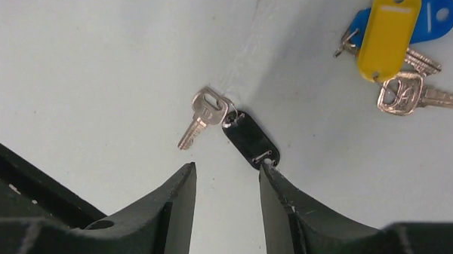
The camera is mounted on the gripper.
If the gripper stays where it is, which is farther from its fingertips, the black tag or the yellow-headed key at [396, 5]? Answer in JSON. Answer: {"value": "yellow-headed key"}
Is the silver key at [208, 114] left of the claw? Answer in JSON. Answer: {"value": true}
Tell me whether the silver key at [208, 114] needs to go down or up in the image to reach the yellow-headed key at [396, 5]. Answer in JSON. Answer: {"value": "up"}
